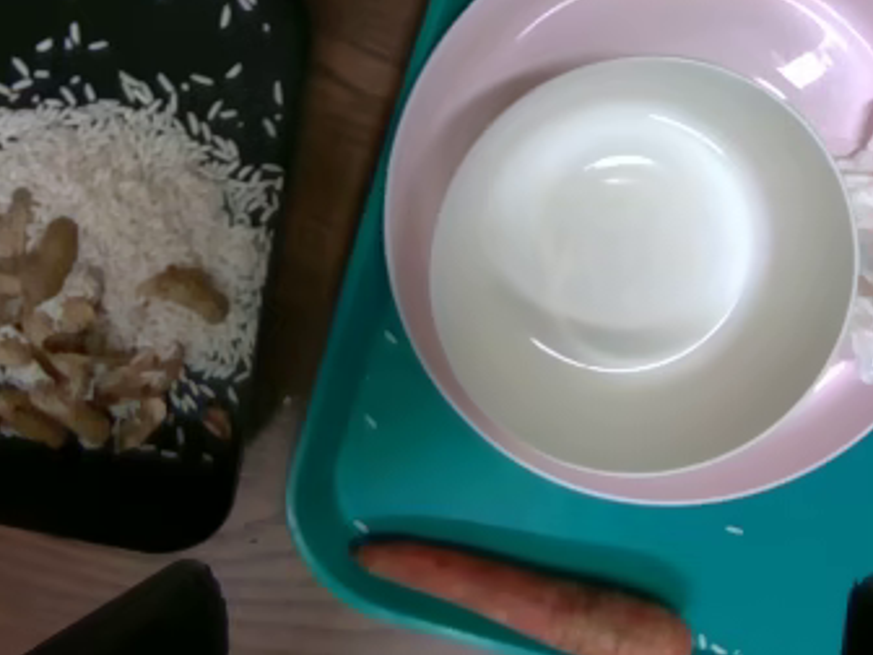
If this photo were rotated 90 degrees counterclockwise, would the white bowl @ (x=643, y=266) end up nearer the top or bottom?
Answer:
Top.
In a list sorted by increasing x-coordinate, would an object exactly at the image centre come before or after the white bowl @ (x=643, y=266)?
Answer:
Before.
